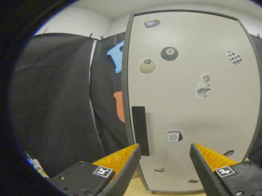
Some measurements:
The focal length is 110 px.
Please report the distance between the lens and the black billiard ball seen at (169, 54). 22.6 cm
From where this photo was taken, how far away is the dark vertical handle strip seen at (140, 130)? 26.0 cm
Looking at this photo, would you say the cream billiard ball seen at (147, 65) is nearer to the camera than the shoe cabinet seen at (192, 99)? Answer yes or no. no
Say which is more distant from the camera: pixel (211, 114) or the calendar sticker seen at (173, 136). the calendar sticker seen at (173, 136)
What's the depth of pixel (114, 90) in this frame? 103.9 cm
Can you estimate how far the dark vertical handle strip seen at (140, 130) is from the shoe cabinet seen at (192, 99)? 15.6 cm
